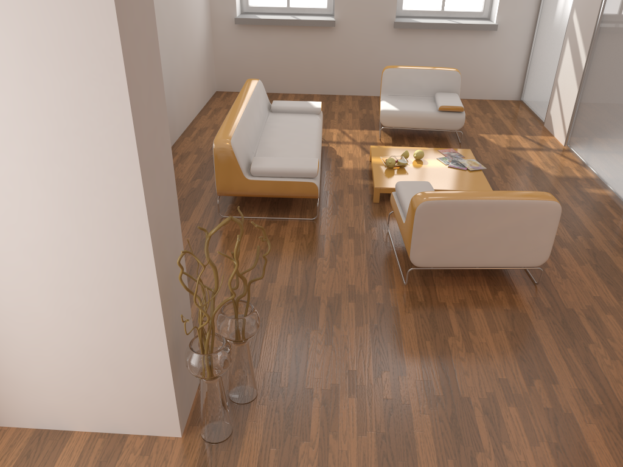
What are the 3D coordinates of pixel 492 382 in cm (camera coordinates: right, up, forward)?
(95, -79, 284)

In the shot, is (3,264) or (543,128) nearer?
(3,264)

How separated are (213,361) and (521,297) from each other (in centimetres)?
220

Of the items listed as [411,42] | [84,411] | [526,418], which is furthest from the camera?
[411,42]

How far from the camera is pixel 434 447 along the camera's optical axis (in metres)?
2.48

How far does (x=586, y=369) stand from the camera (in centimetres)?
294

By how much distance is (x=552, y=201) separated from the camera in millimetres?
3276

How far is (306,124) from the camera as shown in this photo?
210 inches

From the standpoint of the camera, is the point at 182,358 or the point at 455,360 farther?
the point at 455,360

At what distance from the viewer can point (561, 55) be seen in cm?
614

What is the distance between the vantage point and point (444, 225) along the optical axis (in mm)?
3330

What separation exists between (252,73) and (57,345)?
5957mm

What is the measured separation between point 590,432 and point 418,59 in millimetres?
5805

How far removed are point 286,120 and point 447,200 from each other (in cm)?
263

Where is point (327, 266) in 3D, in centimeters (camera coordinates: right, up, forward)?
(11, -23, 379)

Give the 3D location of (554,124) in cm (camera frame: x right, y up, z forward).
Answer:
(282, 126, 625)

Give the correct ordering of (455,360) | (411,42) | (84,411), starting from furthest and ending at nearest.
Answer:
(411,42) > (455,360) > (84,411)

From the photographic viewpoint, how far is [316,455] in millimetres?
2436

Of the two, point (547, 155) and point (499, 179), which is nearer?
point (499, 179)

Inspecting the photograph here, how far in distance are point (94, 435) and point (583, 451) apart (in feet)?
7.41

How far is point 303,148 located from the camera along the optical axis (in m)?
4.79

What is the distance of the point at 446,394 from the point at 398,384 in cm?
24

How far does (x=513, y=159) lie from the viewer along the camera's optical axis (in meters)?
5.60
